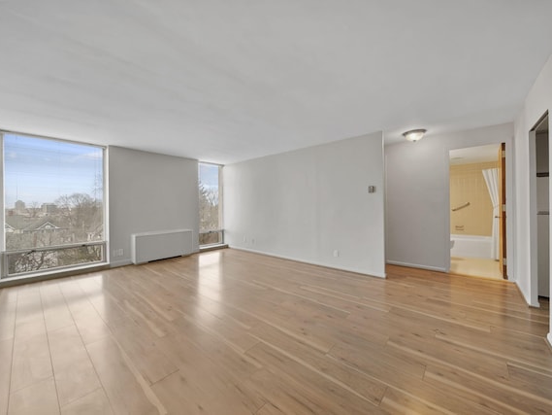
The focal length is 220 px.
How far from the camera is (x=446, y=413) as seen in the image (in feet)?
4.20

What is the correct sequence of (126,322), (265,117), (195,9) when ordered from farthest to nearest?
(265,117) → (126,322) → (195,9)

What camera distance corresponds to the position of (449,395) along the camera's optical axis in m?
1.40

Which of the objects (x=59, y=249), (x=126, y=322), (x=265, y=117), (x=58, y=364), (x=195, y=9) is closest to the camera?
(x=195, y=9)

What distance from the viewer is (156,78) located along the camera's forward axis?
2154 millimetres

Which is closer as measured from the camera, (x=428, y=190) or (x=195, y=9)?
(x=195, y=9)

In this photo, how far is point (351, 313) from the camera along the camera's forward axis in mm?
2525

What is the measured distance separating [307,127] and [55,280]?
5025mm

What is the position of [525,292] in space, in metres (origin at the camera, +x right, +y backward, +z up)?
(3.19, -2.76, -1.08)

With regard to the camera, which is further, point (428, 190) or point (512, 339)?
point (428, 190)

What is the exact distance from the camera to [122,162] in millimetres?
4734

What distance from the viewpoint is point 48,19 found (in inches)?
58.9

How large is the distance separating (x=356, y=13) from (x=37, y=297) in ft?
16.0

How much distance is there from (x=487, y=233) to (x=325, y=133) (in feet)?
18.4

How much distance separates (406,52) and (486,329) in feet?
8.72

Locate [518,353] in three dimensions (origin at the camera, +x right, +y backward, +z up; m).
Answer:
(1.99, -1.78, -1.19)

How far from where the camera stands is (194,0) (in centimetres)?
134

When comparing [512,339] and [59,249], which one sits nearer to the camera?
[512,339]

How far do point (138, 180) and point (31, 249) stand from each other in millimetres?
2049

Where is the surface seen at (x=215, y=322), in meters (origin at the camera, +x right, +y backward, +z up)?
(-0.64, -2.39, -1.23)

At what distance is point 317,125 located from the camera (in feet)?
11.5

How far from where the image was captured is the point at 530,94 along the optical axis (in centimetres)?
242

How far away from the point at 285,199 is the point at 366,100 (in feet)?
9.76
